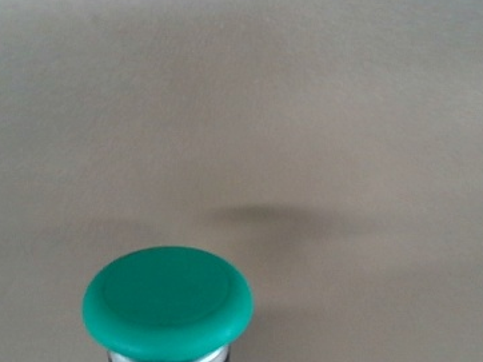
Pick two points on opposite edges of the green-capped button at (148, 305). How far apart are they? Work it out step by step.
Physical span ≈ 3.9 cm
Endpoints: (83, 305), (252, 305)
Span in pixels = 252 − 83 = 169 px
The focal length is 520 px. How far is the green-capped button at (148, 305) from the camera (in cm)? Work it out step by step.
Distance = focal length × physical span ÷ span in pixels = 520 × 3.9 ÷ 169 = 12.0 cm
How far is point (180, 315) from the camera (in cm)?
11.4
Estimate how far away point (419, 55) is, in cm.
13.5
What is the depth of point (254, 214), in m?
0.159
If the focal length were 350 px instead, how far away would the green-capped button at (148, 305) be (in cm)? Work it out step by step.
Distance = focal length × physical span ÷ span in pixels = 350 × 3.9 ÷ 169 = 8.1 cm
